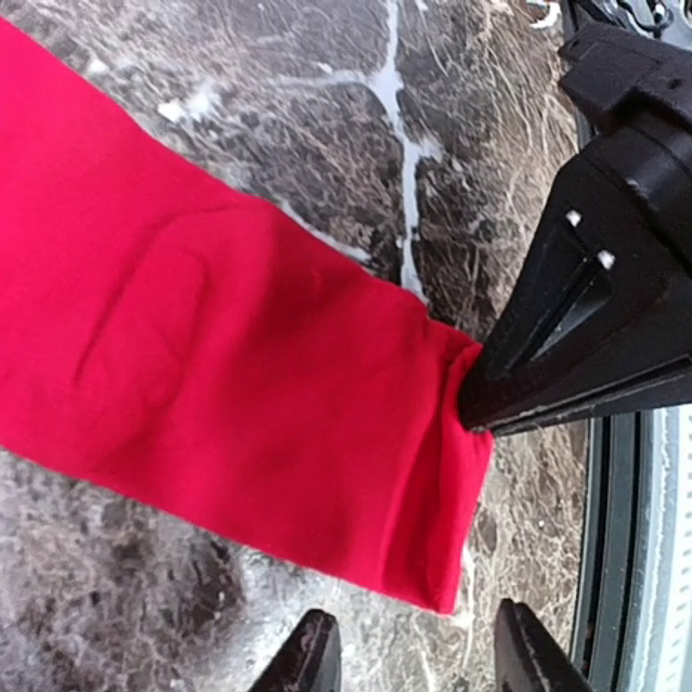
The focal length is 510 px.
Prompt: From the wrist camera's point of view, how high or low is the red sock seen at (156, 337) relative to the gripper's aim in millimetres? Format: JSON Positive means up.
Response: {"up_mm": 48}

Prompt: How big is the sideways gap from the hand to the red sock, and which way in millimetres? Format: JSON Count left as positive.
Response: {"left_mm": 55}

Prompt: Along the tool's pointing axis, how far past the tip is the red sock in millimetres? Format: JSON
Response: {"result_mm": 31}

